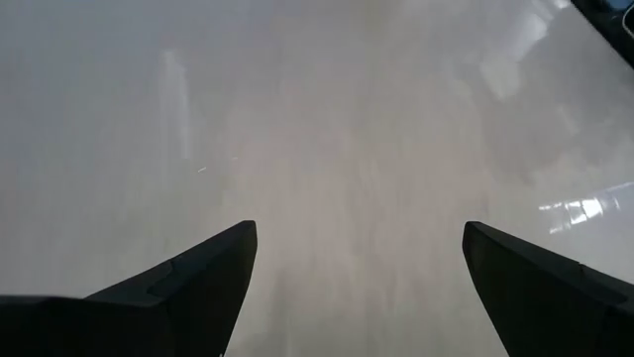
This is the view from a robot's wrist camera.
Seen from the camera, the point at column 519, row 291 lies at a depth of 0.076 m.
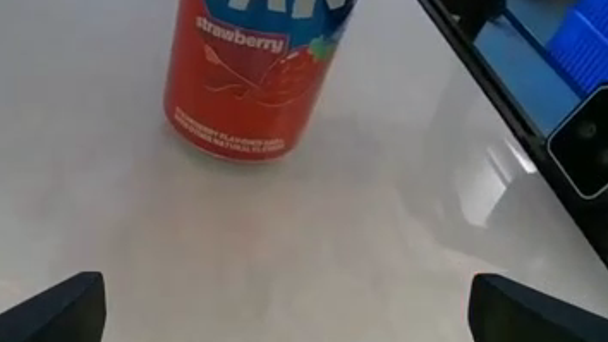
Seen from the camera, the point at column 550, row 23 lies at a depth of 2.959 m.
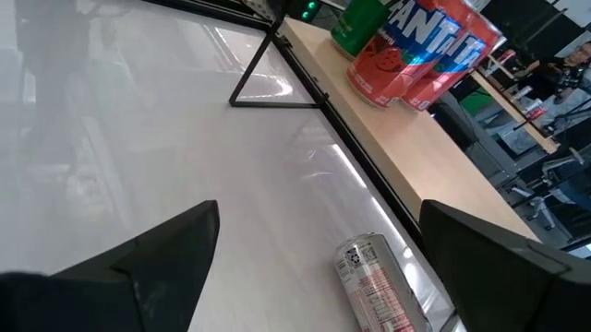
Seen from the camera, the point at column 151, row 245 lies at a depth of 0.069 m.
